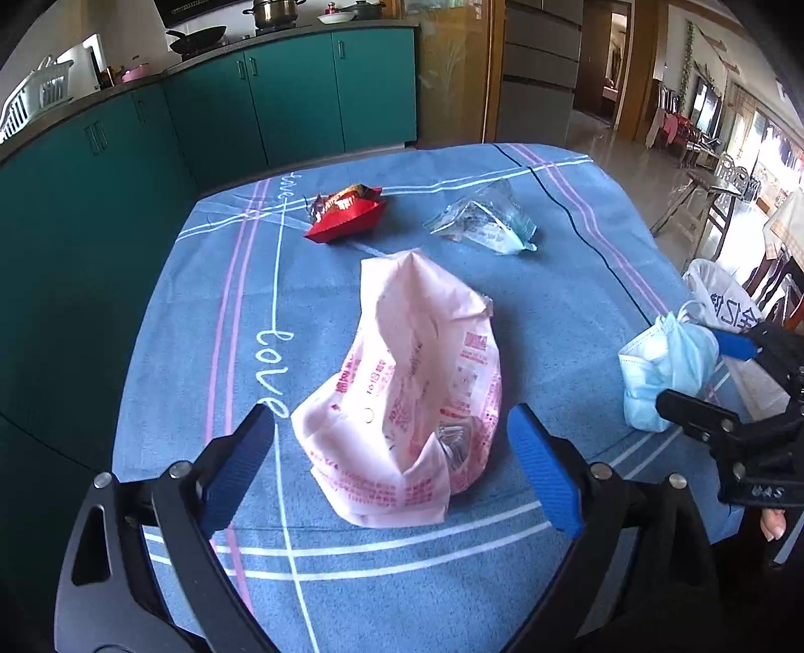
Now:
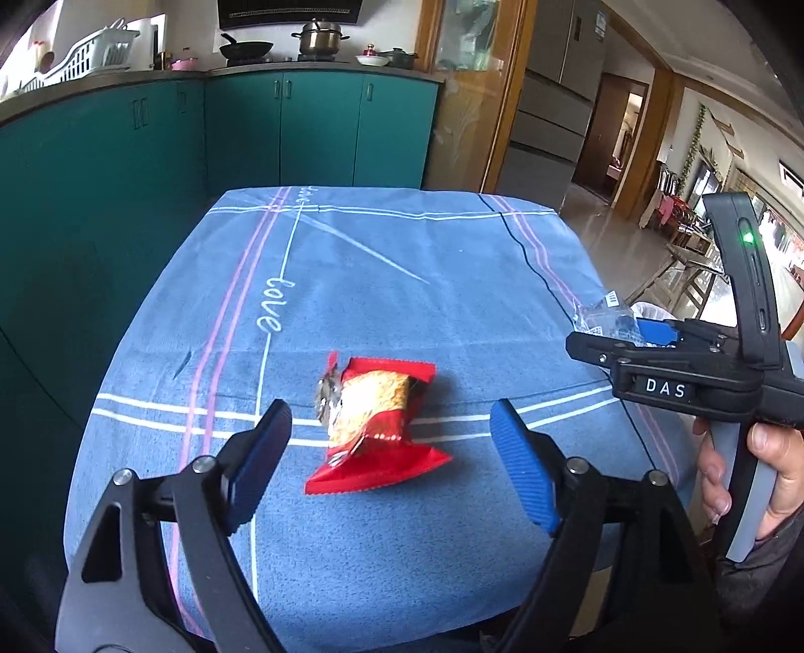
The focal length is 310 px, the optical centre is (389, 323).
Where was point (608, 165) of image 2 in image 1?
[603, 86]
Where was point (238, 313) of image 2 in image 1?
[231, 395]
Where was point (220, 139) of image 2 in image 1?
[194, 135]
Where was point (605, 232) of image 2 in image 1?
[612, 154]
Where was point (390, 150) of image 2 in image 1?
[376, 104]
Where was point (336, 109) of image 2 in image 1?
[310, 75]
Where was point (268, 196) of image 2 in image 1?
[243, 198]
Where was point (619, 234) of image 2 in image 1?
[627, 155]
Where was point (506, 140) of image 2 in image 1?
[499, 76]
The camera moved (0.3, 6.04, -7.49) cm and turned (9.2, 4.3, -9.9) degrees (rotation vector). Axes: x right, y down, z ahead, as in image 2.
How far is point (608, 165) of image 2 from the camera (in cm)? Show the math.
Same point in image 1: (603, 86)
Lens distortion: too large to triangulate
Depth: about 356.8 cm
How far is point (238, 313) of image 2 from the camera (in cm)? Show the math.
Same point in image 1: (231, 395)
Lens distortion: too large to triangulate
Depth: about 23.1 cm
